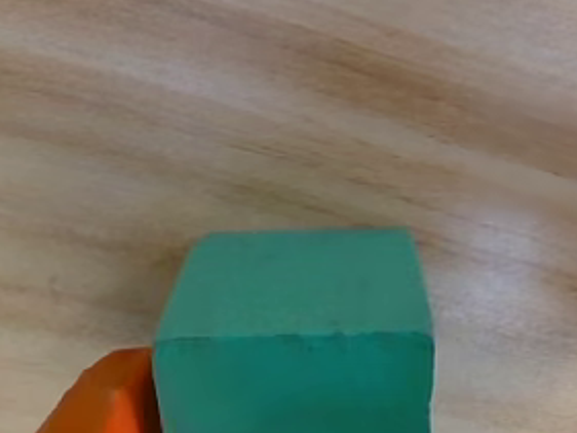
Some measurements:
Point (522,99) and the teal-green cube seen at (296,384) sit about six centimetres from each other.
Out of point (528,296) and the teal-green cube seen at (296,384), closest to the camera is the teal-green cube seen at (296,384).
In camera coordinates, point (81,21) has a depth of fourteen centimetres.
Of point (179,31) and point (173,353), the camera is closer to point (173,353).
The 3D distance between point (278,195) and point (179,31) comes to three centimetres.
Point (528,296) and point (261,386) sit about six centimetres from each other.
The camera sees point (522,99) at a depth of fourteen centimetres.
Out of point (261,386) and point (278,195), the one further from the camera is point (278,195).
